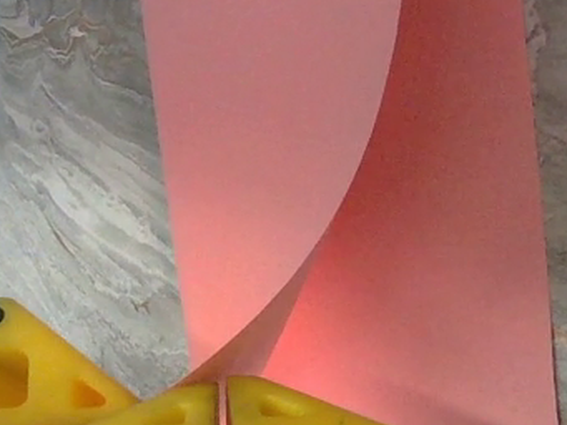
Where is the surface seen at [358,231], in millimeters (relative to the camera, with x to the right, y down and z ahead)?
(14, 4, 130)

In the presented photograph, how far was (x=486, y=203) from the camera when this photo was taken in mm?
108

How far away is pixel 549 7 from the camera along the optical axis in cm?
9.5

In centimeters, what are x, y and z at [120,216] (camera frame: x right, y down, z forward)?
(-5.3, 0.1, 20.7)

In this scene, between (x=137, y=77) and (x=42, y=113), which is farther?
(x=42, y=113)

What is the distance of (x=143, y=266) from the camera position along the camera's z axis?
0.203 metres

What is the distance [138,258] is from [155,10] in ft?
0.263

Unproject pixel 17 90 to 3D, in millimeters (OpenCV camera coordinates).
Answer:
(-107, -49, 249)

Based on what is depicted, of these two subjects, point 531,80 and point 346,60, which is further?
point 346,60

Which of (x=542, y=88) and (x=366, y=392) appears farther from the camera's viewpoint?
(x=366, y=392)

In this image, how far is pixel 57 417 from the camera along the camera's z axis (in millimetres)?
111

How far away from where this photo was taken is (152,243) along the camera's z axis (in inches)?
7.72

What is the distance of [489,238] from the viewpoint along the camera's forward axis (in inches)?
4.32

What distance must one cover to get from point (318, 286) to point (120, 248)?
0.303 feet

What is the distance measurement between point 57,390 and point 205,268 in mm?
66

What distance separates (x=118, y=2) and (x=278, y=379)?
0.365 ft

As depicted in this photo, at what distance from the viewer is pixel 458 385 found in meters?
0.123

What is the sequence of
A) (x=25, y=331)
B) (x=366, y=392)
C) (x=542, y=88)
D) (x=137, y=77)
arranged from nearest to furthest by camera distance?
1. (x=542, y=88)
2. (x=25, y=331)
3. (x=366, y=392)
4. (x=137, y=77)

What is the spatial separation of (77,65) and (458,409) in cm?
15.4

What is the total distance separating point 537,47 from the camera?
0.097 m

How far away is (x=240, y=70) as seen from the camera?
14.4cm

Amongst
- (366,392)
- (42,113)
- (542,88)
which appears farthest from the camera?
(42,113)

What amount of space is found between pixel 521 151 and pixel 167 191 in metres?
0.106
